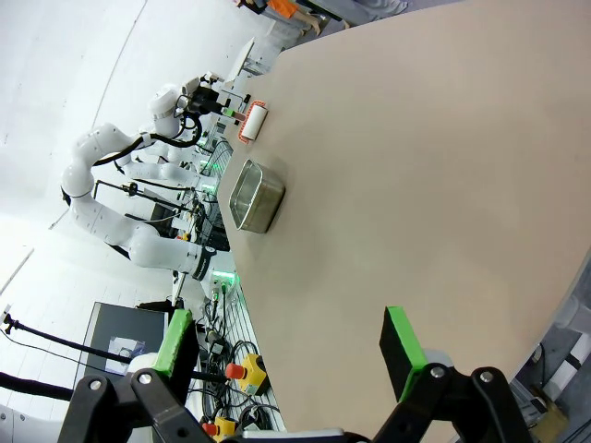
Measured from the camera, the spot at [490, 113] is 266 millimetres away.
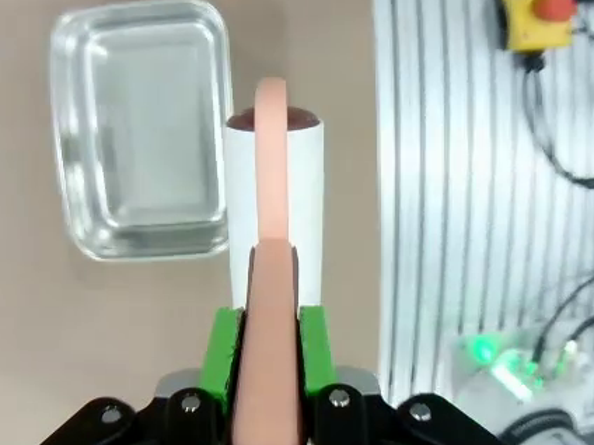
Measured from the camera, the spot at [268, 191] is 175 millimetres away.
